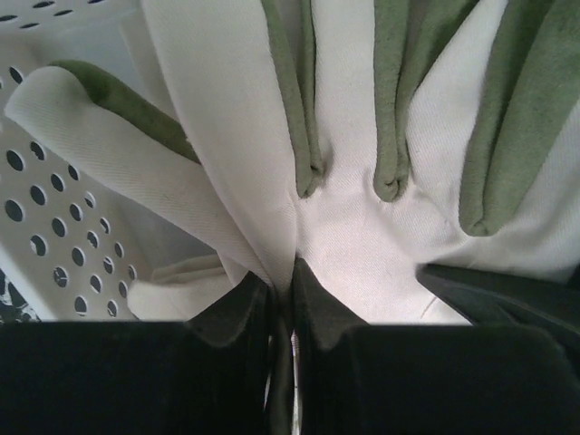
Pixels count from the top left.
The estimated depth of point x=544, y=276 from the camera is 12.9 cm.
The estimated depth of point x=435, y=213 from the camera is 14.2 cm.
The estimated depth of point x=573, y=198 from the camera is 11.6 cm.
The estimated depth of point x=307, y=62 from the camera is 11.4 cm.
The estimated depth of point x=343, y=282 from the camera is 16.1 cm.
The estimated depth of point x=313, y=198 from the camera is 13.4 cm.
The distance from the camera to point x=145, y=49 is 15.5 cm.
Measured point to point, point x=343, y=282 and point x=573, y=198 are 8.9 cm apart.
